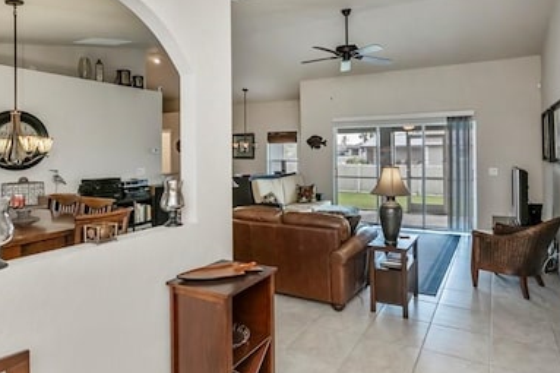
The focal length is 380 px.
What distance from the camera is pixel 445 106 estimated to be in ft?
21.5

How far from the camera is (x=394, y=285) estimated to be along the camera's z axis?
140 inches

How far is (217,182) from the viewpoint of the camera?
98.3 inches

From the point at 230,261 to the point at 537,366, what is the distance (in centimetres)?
221

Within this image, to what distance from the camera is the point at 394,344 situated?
3.03 metres

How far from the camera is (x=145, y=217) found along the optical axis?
16.9 feet

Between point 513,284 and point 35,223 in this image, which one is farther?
point 513,284

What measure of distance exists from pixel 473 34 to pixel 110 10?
4744mm

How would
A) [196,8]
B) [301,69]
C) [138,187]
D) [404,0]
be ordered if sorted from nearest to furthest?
[196,8] < [404,0] < [138,187] < [301,69]

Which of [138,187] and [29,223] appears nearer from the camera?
[29,223]

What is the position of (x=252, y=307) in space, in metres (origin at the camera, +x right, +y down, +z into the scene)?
(-0.16, 0.72, 2.39)

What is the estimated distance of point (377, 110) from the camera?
23.5 ft

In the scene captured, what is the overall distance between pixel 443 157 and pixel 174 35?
227 inches

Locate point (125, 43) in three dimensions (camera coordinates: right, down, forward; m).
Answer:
(-1.93, -1.80, 4.73)

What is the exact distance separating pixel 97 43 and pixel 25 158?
1612mm

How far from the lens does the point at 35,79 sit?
15.6 ft

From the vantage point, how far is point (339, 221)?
11.8 ft

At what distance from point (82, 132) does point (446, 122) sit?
580cm

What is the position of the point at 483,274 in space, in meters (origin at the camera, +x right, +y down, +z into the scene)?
(2.42, 1.02, 4.55)

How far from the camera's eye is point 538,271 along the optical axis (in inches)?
157

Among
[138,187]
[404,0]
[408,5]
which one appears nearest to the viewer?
[404,0]

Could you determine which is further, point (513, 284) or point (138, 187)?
point (138, 187)

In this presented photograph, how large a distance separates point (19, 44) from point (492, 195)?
7.28 meters
